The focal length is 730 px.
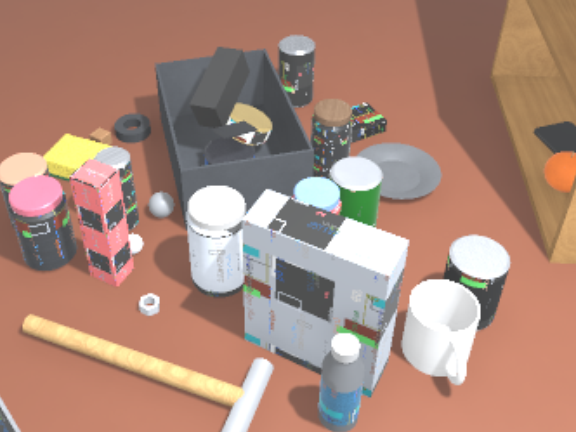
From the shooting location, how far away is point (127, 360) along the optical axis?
93.2cm

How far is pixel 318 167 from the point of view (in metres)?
1.16

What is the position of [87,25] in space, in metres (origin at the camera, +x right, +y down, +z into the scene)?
(-0.450, -0.428, 1.589)

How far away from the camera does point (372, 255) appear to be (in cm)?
80.1

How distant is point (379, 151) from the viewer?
126.2 centimetres

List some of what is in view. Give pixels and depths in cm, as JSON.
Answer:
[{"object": "jar", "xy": [42, 222], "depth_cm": 99.3}, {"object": "box", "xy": [320, 283], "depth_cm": 84.2}, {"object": "block", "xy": [219, 87], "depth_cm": 116.6}]

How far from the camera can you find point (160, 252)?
3.600ft

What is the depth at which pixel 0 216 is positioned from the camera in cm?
114.3

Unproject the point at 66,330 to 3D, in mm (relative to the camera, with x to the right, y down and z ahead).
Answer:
(-290, 150, 958)

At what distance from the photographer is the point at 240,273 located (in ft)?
3.34

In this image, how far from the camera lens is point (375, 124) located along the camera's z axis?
1.30 metres
